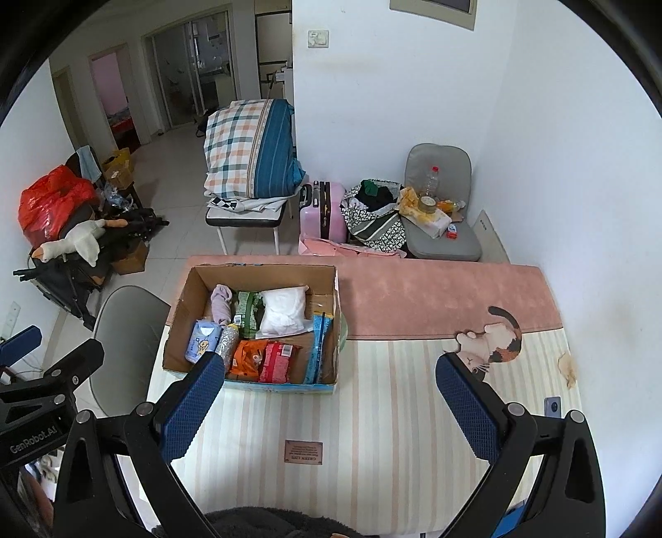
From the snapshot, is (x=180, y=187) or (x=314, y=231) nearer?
(x=314, y=231)

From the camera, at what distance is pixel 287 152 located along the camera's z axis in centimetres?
113.8

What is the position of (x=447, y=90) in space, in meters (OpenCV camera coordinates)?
(0.543, -0.862, 0.824)

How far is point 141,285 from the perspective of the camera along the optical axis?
56.71 inches

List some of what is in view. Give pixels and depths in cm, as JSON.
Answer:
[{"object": "table", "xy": [393, 414], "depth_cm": 45.3}]

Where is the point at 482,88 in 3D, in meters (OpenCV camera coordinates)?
(0.714, -0.890, 0.760)

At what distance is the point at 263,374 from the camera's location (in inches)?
17.96

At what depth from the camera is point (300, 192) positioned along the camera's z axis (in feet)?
4.22

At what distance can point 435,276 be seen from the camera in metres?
0.66

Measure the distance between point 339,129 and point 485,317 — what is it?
1022mm

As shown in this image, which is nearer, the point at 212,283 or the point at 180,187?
the point at 212,283

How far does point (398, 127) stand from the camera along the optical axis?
40.53 inches

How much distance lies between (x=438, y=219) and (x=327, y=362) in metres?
0.93

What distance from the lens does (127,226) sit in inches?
54.62

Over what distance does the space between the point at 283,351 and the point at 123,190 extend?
201.3 cm

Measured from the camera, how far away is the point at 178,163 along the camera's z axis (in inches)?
95.18

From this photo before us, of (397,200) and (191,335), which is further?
(397,200)

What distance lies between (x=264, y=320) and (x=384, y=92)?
41.87 inches
